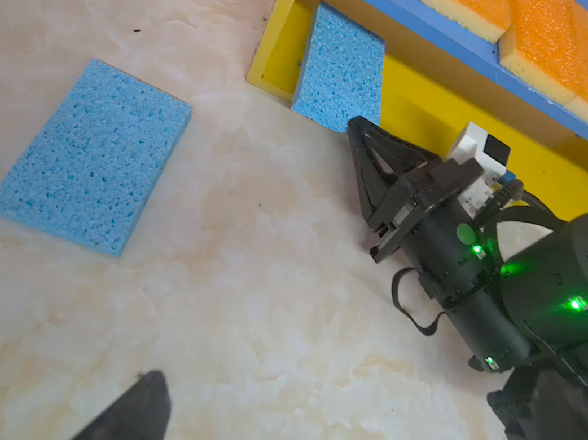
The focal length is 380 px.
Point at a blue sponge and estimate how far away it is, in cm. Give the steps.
Pixel: (77, 185)
Opposite edges: (51, 234), (132, 77)
Span in pixels = √((132 − 51)² + (234 − 77)²) = 177 px
Physical span ≈ 11.9 cm
Depth = focal length × physical span / span in pixels = 380 × 11.9 / 177 = 25.5 cm
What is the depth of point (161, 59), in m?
0.323
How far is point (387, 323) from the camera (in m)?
0.329
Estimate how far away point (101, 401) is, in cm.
22.5
